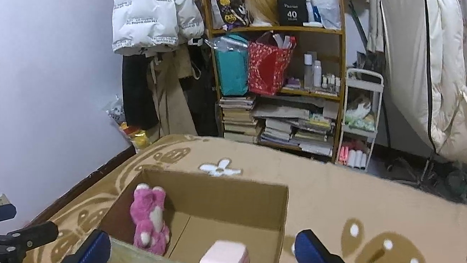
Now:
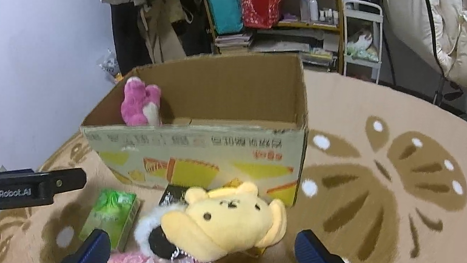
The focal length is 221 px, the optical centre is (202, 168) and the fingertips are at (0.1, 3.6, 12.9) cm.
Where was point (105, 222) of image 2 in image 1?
out of view
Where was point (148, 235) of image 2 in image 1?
out of view
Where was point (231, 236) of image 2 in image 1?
out of view
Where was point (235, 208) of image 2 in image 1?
out of view
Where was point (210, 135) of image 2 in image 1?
out of view
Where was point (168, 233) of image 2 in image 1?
out of view
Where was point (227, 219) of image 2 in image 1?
out of view
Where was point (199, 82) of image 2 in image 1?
[200, 191]
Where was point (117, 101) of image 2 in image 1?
[127, 202]
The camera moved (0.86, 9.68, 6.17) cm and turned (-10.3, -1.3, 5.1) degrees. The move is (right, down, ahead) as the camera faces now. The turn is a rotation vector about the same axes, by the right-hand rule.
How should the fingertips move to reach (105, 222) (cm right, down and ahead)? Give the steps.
In image 1: out of view, so can't triangulate
Depth ≈ 23.1 cm
Right of the camera ≈ -11.2 cm
Down from the camera ≈ 6.2 cm
From the fingertips = (right, down, depth) - fingertips = (-11.2, 6.2, 23.1) - (0.1, 3.6, 12.9) = (-11.3, 2.6, 10.2) cm
Between the fingers? no
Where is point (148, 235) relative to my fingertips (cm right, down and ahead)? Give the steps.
In image 1: out of view, so can't triangulate
Depth ≈ 19.4 cm
Right of the camera ≈ -5.0 cm
Down from the camera ≈ 6.3 cm
From the fingertips = (right, down, depth) - fingertips = (-5.0, 6.3, 19.4) - (0.1, 3.6, 12.9) = (-5.1, 2.7, 6.5) cm
Between the fingers? no
